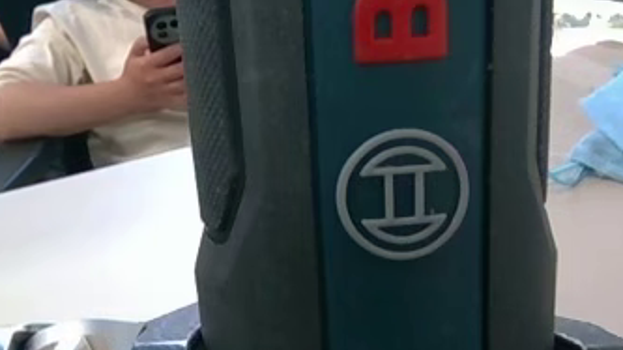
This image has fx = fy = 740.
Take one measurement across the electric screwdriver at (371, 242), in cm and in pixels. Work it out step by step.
True span ~ 3.3 cm
Edge pixels: (202, 242), (550, 242)
Apparent span = 550 - 202 = 348 px
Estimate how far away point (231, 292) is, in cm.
7.1
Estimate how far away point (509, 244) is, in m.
0.067
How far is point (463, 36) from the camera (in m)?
0.062
